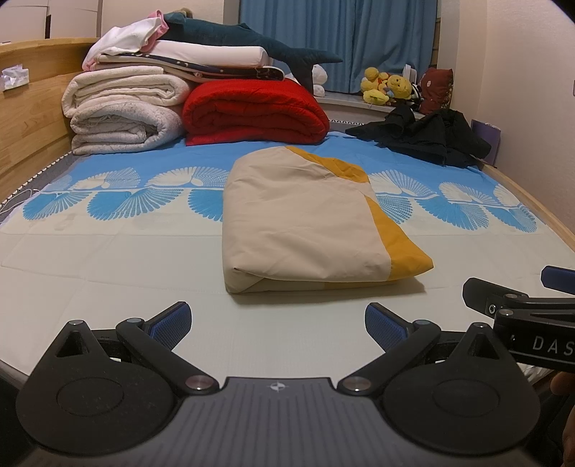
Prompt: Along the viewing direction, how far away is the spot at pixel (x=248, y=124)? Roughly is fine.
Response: I'd estimate 0.97 m.

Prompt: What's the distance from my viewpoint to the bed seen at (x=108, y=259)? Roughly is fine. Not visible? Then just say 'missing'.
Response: About 0.42 m from the camera.

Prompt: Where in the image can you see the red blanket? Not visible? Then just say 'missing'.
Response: (x=255, y=111)

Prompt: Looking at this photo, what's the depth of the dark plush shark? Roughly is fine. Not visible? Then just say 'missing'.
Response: Approximately 0.93 m.

